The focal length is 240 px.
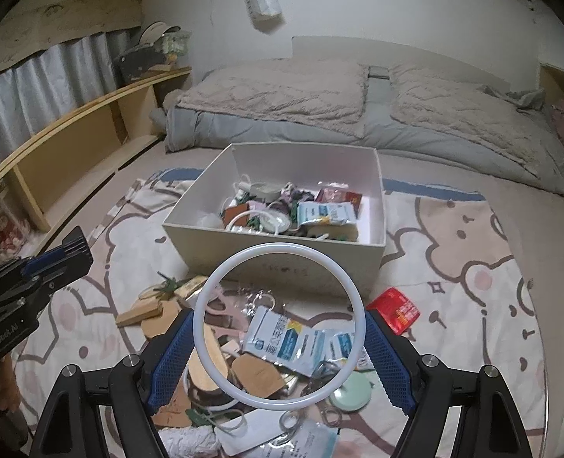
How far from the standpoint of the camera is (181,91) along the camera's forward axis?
0.90m

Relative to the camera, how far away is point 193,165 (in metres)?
0.73

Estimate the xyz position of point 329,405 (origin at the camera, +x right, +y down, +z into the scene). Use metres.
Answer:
(0.054, 0.195, 0.210)

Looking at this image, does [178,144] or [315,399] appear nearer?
[315,399]

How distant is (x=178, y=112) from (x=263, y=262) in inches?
29.57

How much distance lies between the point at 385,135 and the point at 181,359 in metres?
0.82

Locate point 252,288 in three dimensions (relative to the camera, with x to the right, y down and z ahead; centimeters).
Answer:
(-4.2, 8.2, 32.6)

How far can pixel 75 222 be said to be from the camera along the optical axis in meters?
0.55

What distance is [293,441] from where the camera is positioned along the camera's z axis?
17.5 cm

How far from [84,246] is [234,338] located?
205 mm

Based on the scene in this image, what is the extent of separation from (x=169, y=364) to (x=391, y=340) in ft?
0.28

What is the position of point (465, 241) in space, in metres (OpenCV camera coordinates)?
(0.373, 0.017, 0.383)

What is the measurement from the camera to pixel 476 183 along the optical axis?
1.854 feet

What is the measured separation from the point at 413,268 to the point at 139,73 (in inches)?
54.48

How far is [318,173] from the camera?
0.49m

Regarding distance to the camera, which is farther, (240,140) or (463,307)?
(240,140)

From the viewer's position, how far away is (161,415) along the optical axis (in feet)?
0.61

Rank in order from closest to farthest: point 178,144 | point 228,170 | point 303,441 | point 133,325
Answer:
point 303,441 < point 133,325 < point 228,170 < point 178,144

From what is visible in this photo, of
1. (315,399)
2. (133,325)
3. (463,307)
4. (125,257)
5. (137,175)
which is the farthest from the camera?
(137,175)

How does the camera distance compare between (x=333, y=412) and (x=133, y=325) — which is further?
(x=133, y=325)

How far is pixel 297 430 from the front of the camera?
0.615 ft

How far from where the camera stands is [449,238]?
15.56 inches

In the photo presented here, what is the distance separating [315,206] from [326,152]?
0.12m
